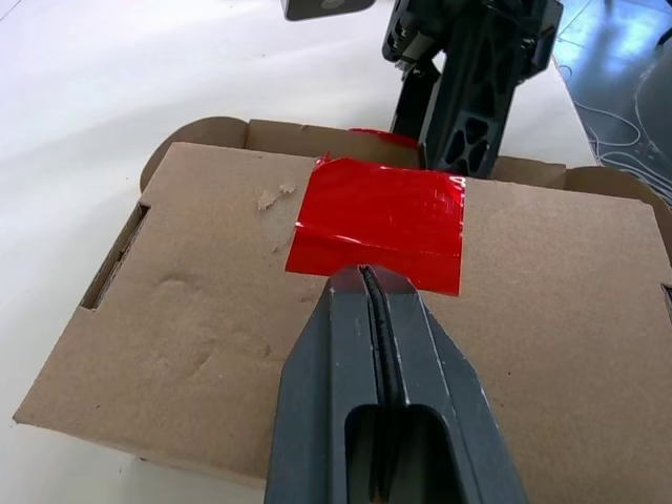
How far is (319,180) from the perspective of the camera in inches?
4.93

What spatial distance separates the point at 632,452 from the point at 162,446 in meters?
0.098

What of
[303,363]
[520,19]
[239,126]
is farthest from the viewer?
[239,126]

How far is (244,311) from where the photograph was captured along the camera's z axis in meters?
0.102

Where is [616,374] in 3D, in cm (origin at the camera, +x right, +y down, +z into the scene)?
(6.4, 2.8, 9.3)

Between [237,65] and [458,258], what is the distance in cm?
23.2

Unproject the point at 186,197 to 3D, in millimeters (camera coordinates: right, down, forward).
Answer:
(-45, -17, 124)

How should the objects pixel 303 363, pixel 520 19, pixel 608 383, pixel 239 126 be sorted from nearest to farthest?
1. pixel 303 363
2. pixel 608 383
3. pixel 520 19
4. pixel 239 126

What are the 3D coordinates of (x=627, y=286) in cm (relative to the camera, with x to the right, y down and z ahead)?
(7.5, 0.8, 10.4)

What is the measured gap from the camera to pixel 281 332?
0.323 feet

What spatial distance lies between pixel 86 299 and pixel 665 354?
14.2 cm

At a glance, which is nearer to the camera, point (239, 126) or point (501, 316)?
point (501, 316)

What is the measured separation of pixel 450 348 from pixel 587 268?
0.207 feet

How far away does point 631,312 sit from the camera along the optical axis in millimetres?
100

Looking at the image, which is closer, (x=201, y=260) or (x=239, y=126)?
(x=201, y=260)

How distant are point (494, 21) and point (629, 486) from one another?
0.451ft

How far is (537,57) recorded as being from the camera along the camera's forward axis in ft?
0.494

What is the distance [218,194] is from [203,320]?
4.1cm

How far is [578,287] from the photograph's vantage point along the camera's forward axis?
0.342ft

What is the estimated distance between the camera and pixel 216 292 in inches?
4.15

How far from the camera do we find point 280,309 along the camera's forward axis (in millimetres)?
102

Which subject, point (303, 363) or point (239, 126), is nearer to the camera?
point (303, 363)

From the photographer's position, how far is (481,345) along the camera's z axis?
0.097 meters
